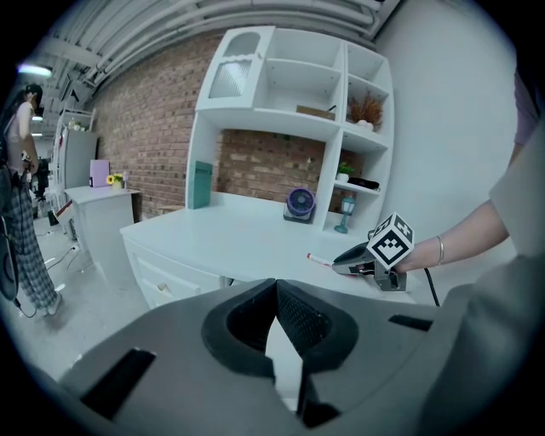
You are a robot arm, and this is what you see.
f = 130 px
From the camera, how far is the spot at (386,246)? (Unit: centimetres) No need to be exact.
About 19cm.
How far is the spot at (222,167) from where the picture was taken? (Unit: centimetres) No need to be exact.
Around 83cm.
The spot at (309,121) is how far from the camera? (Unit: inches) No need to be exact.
The spot at (309,121) sits about 20in away.
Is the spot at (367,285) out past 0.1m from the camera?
yep
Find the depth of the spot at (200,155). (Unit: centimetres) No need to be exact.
It's about 61cm away.
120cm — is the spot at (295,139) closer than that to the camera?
yep
